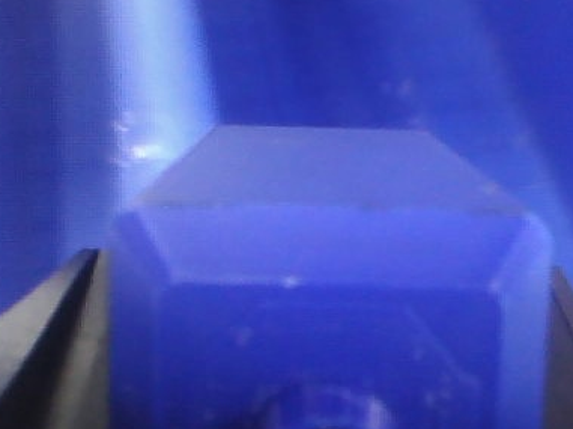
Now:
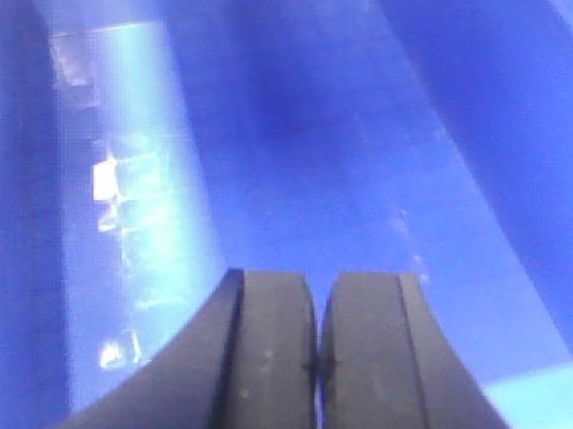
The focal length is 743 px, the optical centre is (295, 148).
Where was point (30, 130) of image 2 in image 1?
[26, 115]
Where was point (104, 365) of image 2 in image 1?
out of view
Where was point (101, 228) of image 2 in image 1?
hidden
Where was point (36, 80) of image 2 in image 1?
[35, 43]
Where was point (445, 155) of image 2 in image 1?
[525, 172]
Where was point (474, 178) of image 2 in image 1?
[559, 207]
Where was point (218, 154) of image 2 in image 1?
hidden
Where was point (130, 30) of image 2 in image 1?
out of view
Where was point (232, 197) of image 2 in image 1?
hidden
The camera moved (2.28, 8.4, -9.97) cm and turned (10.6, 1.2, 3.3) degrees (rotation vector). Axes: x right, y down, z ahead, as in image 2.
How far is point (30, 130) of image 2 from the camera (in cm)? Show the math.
Match in image 1: (26, 115)
Lens distortion: small
Without the rotation = (26, 115) rotated by (-10.6, -1.2, -3.3) degrees = (8, 270)
Disparity in y = 270 − 130 = 140 px
Pixels from centre = 270 − 148 = 122 px
Depth = (focal length × move down − pixels from centre × move ahead) ÷ disparity = (743 × 8.4 − 122 × (-9.97)) ÷ 140 = (6241.2 − (-1216.34)) ÷ 140 = 7457.54 ÷ 140 = 53.3 cm
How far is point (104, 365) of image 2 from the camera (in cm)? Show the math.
Match in image 1: out of view, so can't triangulate
Depth by eye ≈ 43.4 cm
